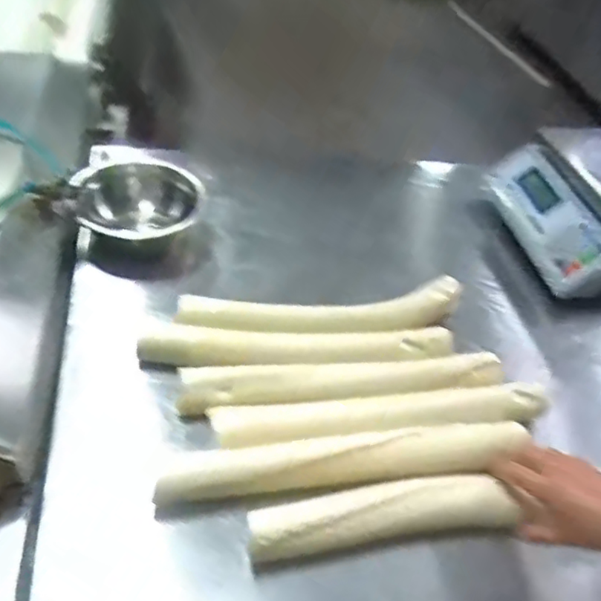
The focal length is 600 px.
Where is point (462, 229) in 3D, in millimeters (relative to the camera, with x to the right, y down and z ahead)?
(279, -122, 1026)

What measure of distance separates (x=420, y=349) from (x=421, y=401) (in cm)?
7.8

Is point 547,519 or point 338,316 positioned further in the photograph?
point 338,316

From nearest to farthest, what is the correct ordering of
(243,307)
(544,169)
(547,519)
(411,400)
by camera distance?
(547,519), (411,400), (243,307), (544,169)

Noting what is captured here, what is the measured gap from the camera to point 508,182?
103.7cm

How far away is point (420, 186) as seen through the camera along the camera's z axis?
103.0 cm

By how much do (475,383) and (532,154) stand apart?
1.551 ft

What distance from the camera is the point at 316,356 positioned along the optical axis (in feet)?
2.264

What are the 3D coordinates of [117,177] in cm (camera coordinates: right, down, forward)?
(-24.3, -16.3, 80.4)

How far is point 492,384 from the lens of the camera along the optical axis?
27.15 inches

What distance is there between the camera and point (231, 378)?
629 mm

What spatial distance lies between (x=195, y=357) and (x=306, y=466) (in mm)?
180

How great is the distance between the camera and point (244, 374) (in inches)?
25.07

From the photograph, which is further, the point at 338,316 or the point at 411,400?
the point at 338,316

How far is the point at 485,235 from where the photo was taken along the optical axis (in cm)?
99.1

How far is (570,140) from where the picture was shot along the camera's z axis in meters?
0.938

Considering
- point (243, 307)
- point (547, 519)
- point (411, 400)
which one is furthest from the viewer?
point (243, 307)

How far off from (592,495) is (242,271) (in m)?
0.513

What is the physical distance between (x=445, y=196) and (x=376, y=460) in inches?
24.18

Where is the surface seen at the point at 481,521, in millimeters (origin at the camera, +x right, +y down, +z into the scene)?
(171, 209, 550)

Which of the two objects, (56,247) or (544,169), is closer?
(56,247)

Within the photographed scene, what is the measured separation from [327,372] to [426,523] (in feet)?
0.668

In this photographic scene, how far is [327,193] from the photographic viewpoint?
122.1 centimetres
